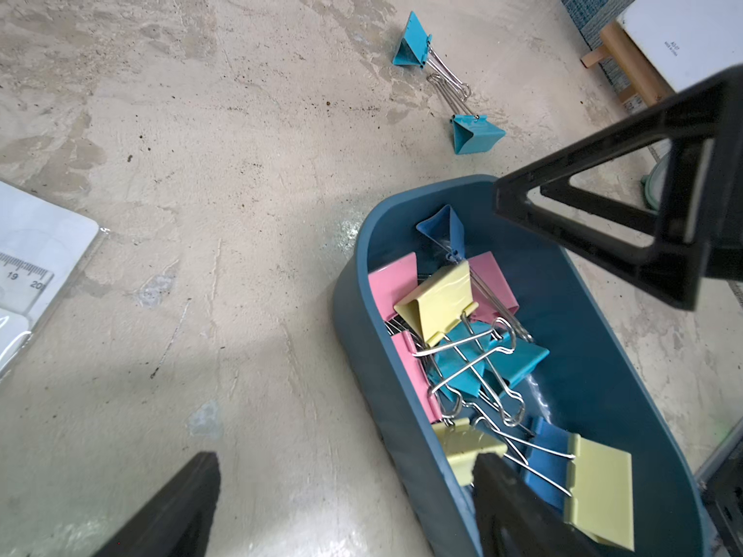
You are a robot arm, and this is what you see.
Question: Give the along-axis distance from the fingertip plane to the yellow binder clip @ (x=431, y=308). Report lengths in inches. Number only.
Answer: 4.4

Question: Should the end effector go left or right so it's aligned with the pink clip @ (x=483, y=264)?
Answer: right

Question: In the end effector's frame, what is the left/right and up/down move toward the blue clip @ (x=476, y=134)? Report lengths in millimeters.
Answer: right 114 and up 67

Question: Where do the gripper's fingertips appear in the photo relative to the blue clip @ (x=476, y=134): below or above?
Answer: below

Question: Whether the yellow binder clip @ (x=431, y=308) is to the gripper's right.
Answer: yes

